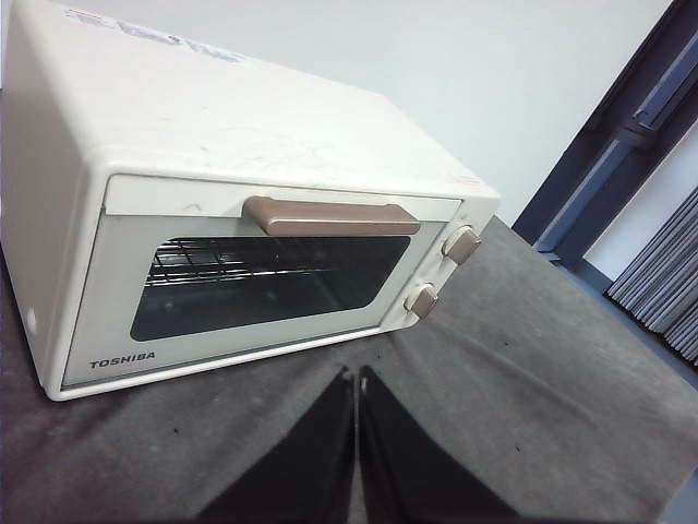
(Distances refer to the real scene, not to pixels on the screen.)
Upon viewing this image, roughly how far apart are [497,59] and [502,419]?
0.86m

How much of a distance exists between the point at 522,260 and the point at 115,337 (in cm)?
80.1

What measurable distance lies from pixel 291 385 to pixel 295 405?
21mm

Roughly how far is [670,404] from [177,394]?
73.1 cm

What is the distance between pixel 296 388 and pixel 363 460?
1.154 feet

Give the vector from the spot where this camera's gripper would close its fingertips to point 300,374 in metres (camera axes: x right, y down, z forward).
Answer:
(-0.053, 0.074, 0.335)

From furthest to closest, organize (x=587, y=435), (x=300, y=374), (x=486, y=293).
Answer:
(x=486, y=293)
(x=587, y=435)
(x=300, y=374)

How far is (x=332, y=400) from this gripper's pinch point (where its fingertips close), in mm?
24

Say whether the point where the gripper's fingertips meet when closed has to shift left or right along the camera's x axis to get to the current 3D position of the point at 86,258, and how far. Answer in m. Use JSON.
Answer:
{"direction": "left", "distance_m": 0.139}

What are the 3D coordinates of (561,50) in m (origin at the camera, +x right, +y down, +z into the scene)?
(0.509, -0.528, 1.242)

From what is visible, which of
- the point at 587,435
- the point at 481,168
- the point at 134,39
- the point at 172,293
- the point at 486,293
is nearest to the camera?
the point at 172,293

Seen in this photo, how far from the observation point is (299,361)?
470mm

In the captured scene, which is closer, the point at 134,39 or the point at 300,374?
the point at 134,39

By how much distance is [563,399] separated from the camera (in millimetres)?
633

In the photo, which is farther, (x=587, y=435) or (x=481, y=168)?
(x=481, y=168)

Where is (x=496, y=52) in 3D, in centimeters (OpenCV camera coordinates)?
(30.8, -46.3, 109.9)

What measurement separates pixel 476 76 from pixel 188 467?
102.3cm

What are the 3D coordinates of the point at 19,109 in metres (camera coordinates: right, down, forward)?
(-0.220, -0.099, 0.323)

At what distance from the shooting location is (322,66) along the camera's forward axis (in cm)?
82.5

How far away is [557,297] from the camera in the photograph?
0.89 m

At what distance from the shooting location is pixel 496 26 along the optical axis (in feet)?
3.42

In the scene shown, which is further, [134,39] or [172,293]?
[134,39]

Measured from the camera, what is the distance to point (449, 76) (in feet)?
3.46

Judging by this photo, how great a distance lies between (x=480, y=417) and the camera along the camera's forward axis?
1.738 feet

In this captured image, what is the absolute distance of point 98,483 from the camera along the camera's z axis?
31.0 centimetres

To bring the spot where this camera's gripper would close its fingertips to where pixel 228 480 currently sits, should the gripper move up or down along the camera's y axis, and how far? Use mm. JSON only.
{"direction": "down", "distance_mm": 123}

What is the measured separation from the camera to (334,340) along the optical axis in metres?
0.48
